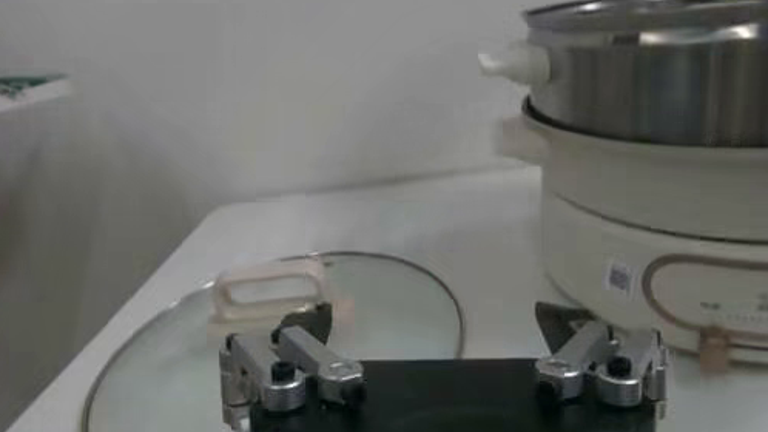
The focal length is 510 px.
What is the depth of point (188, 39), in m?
0.663
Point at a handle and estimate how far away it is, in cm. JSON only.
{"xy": [255, 310], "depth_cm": 38.8}
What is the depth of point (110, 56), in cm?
67.2
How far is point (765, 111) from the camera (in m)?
0.252
